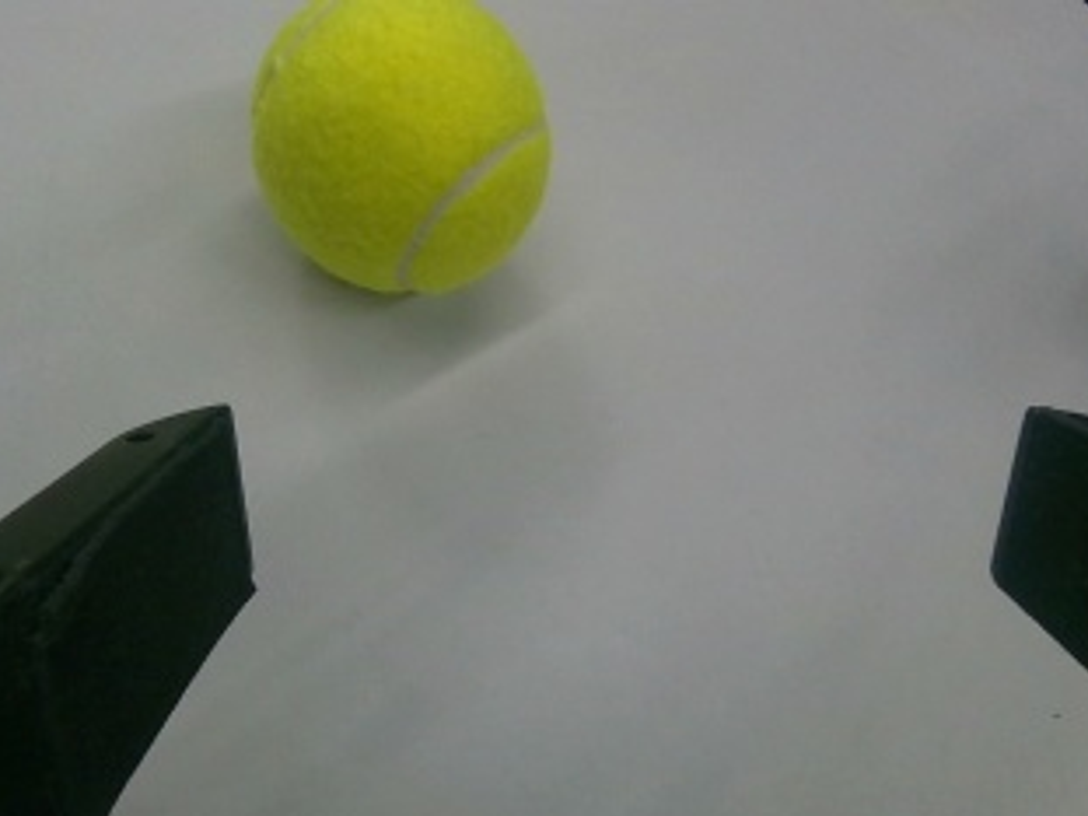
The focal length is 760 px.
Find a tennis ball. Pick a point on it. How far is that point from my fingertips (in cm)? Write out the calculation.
Where the fingertips would meet: pixel (607, 464), depth: about 11.2 cm
Tennis ball: pixel (397, 113), depth: about 14.2 cm
Ahead = object depth - fingertip depth = 14.2 - 11.2 = 3.0 cm
Right of the fingertips: about -3.7 cm
Down from the fingertips: about -6.4 cm
Straight-line distance = sqrt(ahead^2 + right^2 + down^2) = sqrt(3.0^2 + (-3.7)^2 + (-6.4)^2) = 8.0 cm
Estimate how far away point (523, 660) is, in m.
0.163
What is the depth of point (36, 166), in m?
0.181
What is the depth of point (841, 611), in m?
0.190
